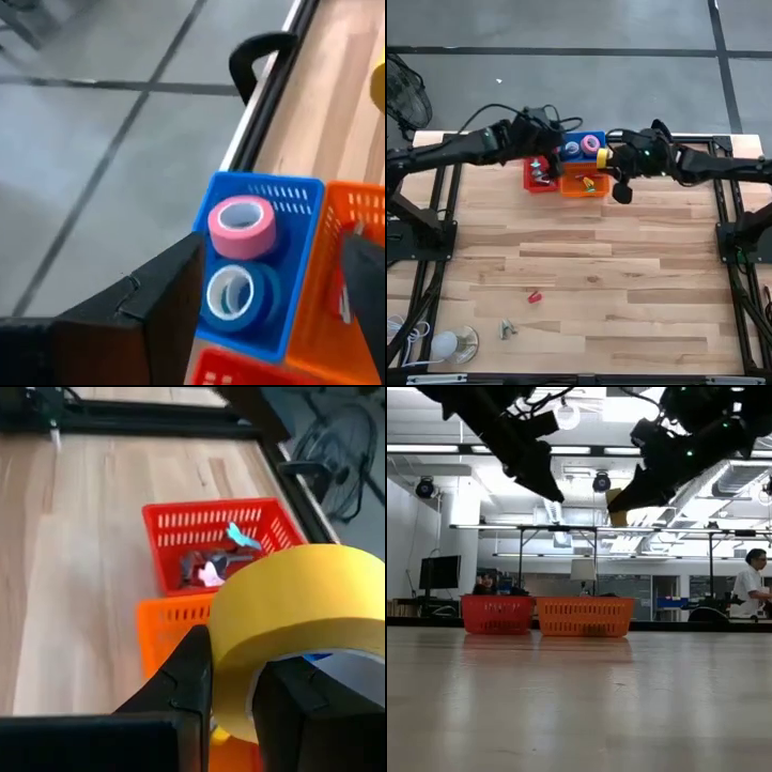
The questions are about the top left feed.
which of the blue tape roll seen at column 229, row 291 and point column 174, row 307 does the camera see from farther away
The blue tape roll seen at column 229, row 291
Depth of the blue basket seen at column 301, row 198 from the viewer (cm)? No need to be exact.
32 cm
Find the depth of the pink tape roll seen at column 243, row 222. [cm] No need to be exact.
33 cm
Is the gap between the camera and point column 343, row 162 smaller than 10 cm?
No
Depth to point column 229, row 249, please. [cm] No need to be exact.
30 cm
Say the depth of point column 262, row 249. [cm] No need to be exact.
30 cm
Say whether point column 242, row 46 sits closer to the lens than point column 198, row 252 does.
No
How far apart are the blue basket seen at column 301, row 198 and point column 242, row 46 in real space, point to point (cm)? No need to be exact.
24 cm
